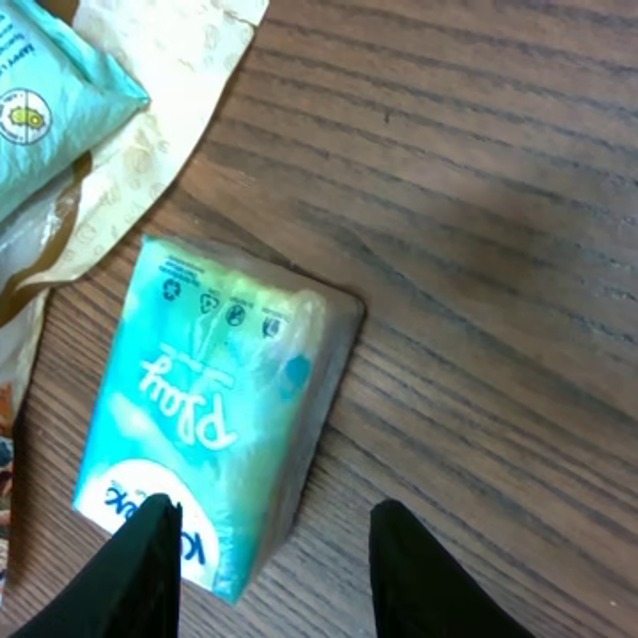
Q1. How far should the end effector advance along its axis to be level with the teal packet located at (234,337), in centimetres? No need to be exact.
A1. around 4 centimetres

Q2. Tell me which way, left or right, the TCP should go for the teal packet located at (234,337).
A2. left

